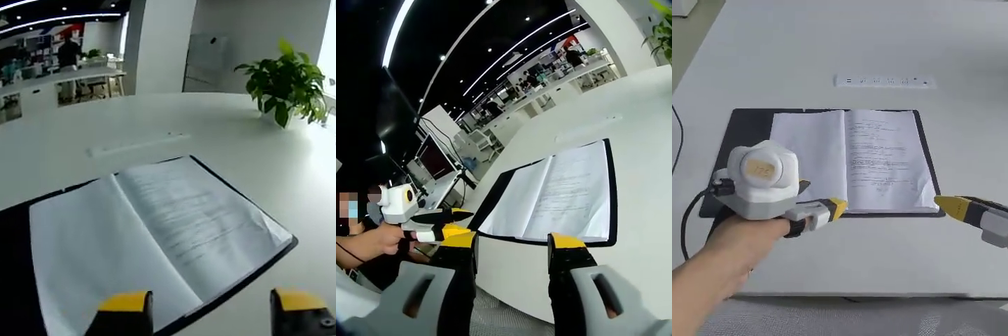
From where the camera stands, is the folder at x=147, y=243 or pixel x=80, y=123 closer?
The folder at x=147, y=243.
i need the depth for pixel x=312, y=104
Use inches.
28.5in.
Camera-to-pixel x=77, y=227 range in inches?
12.1in.
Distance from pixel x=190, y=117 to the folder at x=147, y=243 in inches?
23.8in.
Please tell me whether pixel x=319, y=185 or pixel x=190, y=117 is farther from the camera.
Pixel x=190, y=117.
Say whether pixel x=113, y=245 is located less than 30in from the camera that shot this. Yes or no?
Yes.
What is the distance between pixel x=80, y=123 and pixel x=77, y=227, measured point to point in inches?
20.4in.
